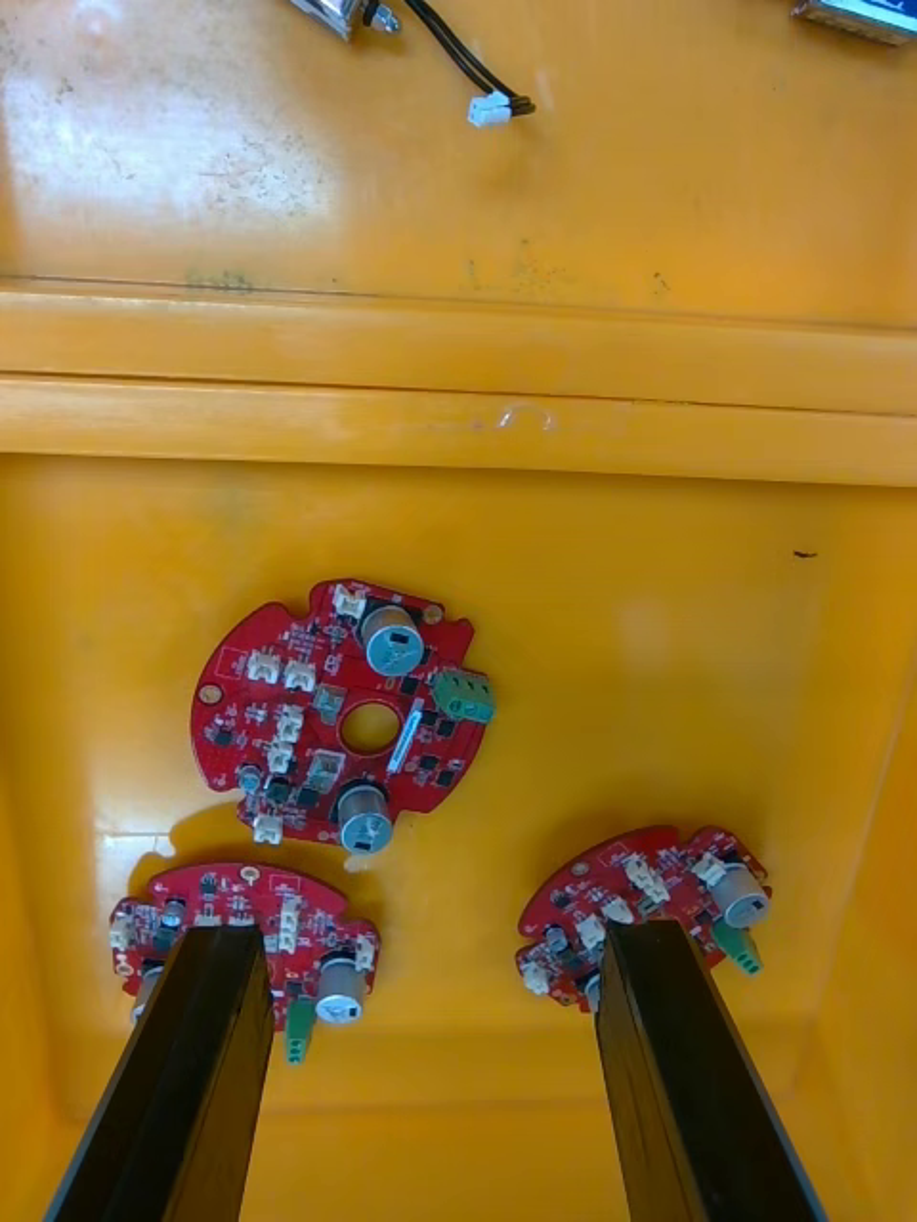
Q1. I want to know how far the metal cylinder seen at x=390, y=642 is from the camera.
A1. around 20.8 centimetres

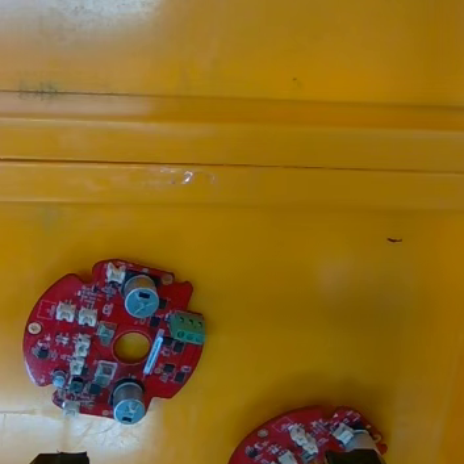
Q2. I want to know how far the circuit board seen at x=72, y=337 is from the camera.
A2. around 25.9 centimetres

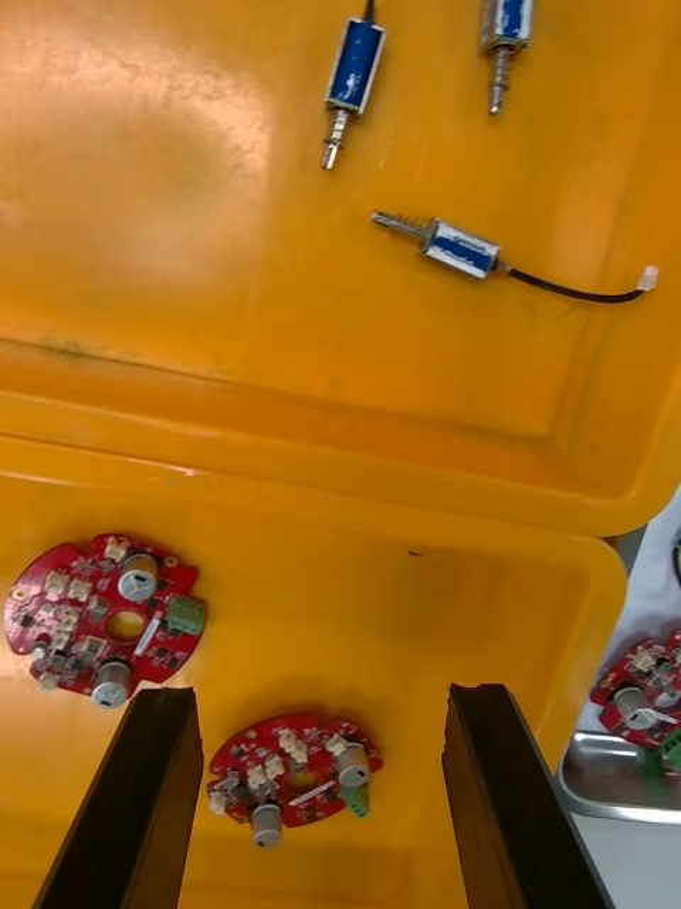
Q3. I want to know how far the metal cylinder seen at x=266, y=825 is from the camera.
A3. around 29.7 centimetres

